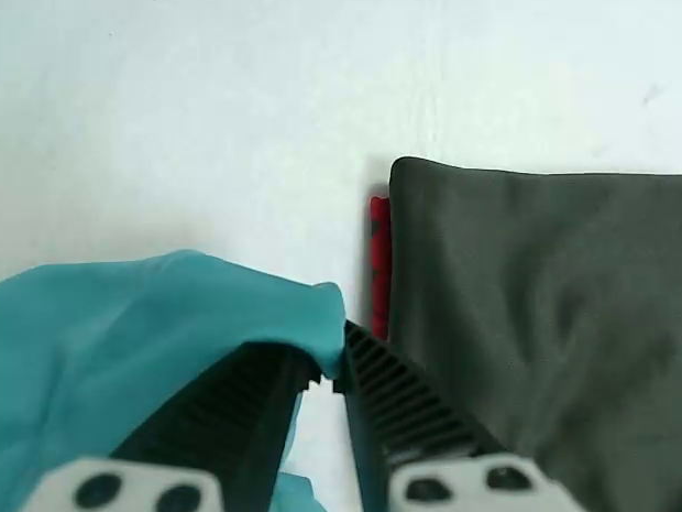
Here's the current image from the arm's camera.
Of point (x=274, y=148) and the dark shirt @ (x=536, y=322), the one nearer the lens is the dark shirt @ (x=536, y=322).
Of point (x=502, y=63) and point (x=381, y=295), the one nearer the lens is point (x=381, y=295).
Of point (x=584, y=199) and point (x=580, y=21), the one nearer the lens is point (x=584, y=199).
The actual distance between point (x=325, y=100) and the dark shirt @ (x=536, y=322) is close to 147 mm.
